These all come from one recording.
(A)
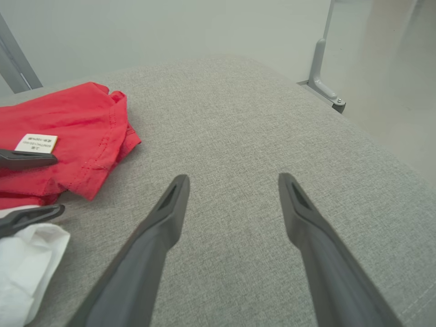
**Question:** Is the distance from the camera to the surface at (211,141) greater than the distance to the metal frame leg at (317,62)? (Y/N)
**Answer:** N

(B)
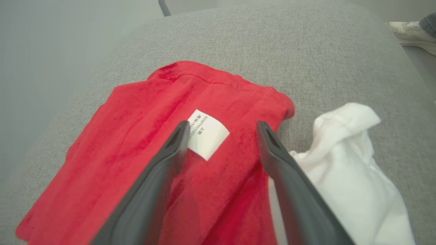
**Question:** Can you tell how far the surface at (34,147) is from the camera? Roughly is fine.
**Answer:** about 18 cm

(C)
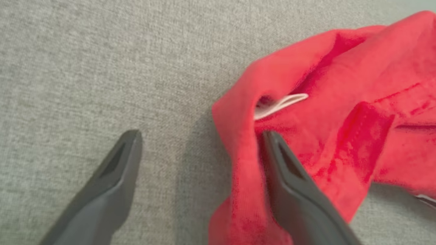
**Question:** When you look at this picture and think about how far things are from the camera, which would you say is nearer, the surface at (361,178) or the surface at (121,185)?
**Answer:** the surface at (121,185)

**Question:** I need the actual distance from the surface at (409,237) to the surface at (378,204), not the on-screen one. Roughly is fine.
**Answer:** about 3 cm

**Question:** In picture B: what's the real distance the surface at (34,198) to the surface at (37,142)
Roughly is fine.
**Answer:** about 8 cm

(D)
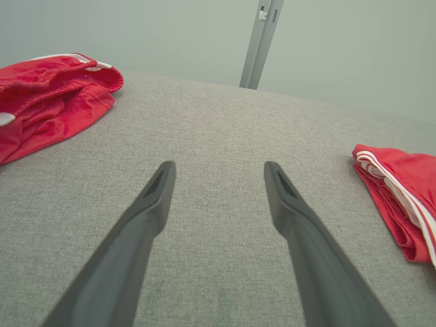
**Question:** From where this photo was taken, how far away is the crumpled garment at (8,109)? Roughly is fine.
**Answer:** about 18 cm

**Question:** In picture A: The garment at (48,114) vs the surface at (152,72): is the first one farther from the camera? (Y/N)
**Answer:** N

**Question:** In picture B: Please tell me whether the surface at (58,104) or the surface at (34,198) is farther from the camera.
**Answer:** the surface at (58,104)

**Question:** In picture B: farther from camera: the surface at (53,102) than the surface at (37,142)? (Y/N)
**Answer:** Y

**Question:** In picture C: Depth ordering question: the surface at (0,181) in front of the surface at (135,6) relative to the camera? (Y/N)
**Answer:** Y

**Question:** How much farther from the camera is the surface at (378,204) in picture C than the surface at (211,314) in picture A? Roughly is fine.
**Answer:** 4 cm

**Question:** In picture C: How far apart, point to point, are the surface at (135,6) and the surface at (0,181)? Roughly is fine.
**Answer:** about 8 cm

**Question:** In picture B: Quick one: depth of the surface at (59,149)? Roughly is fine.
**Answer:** about 18 cm

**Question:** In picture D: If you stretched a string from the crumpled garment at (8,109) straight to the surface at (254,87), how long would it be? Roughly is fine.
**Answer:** about 72 cm

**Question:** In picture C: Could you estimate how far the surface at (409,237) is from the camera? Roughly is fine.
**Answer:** about 18 cm

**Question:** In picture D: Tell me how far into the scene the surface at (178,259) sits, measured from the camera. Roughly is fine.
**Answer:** about 17 cm

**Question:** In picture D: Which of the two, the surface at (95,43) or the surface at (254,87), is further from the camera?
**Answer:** the surface at (254,87)

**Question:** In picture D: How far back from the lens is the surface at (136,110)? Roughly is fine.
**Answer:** about 29 cm

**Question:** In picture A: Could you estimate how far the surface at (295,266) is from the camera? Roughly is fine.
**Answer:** about 16 cm

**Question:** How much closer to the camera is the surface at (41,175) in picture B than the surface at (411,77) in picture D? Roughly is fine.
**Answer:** 68 cm

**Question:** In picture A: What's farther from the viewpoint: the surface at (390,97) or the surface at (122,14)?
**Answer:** the surface at (390,97)

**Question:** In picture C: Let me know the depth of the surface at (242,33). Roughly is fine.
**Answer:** about 16 cm

